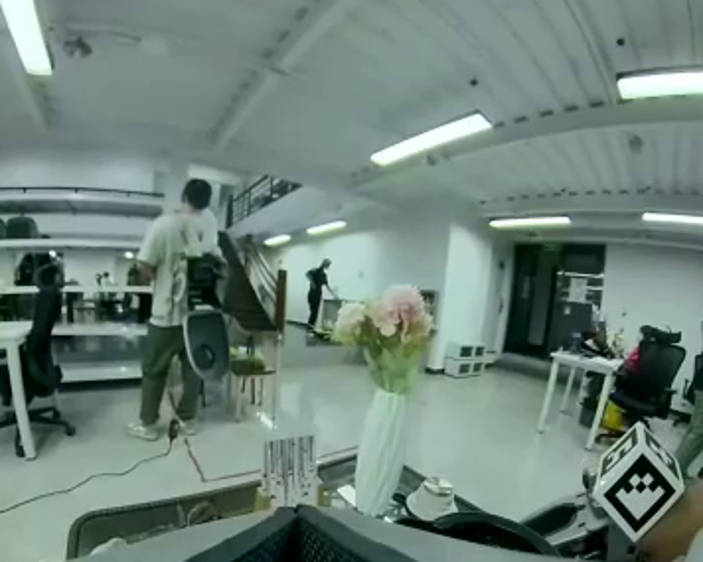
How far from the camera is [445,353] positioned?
4695 mm

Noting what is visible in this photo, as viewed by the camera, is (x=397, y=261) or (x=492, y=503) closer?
(x=492, y=503)

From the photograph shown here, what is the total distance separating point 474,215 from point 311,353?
11.576 ft

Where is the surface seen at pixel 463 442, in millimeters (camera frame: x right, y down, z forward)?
(942, 1229, 2141)

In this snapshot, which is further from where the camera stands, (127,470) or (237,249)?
(237,249)

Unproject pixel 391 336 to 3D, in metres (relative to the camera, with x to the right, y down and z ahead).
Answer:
(0.057, 0.075, 0.413)

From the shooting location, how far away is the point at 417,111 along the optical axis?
2863mm

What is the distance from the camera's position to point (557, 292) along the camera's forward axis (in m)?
5.828

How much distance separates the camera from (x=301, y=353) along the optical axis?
13.670ft

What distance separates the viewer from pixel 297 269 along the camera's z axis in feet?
22.340

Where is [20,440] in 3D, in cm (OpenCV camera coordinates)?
(-185.2, 78.7, 87.6)

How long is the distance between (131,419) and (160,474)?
81.3cm

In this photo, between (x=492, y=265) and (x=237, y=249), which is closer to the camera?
(x=492, y=265)

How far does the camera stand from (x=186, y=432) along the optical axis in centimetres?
158.1

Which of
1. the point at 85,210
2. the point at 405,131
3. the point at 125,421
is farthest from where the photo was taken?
the point at 405,131

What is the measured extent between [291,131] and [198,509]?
11.864 feet

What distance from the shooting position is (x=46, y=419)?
45.61 inches

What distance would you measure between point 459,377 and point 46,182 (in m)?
9.207

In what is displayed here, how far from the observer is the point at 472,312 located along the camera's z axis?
16.955 ft

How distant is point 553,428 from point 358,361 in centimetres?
286.2

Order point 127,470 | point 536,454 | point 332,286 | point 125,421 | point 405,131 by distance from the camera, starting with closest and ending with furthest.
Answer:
point 127,470 < point 125,421 < point 536,454 < point 405,131 < point 332,286

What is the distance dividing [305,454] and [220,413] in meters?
2.046

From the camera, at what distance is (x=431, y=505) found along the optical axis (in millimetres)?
390
